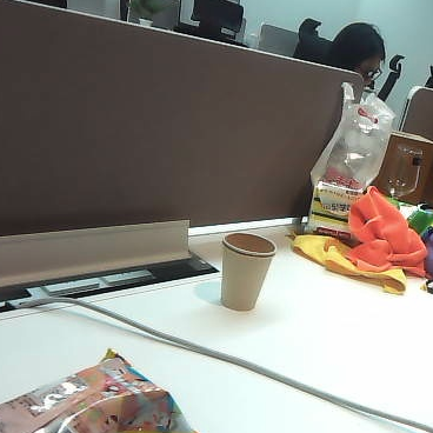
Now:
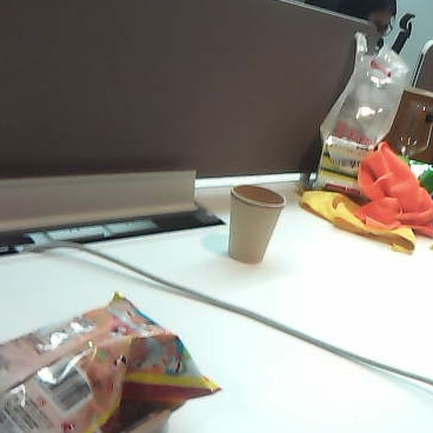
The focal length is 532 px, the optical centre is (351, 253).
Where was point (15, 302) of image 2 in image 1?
[11, 360]
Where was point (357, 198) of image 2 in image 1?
[348, 241]
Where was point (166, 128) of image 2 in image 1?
[160, 181]
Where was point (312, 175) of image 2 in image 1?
[304, 219]
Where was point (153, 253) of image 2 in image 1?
[146, 304]
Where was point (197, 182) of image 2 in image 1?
[190, 231]
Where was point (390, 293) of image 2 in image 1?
[381, 336]
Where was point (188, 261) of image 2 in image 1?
[182, 311]
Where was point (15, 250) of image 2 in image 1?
[12, 305]
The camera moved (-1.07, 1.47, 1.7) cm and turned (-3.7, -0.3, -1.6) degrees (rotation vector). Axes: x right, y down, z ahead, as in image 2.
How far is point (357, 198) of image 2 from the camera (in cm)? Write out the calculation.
In image 1: (348, 241)
Lens distortion: small
Without the rotation = (348, 241) rotated by (3.7, 0.3, 1.6) degrees = (352, 206)
Shift in y = 206 − 198 = 8 px, too small to triangulate
Depth by eye ≈ 105.3 cm
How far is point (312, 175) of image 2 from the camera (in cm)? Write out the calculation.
In image 1: (304, 219)
Lens distortion: small
Without the rotation = (304, 219) rotated by (3.7, 0.3, 1.6) degrees = (308, 183)
Shift in y = 183 − 175 = 8 px, too small to triangulate
Depth by eye ≈ 114.2 cm
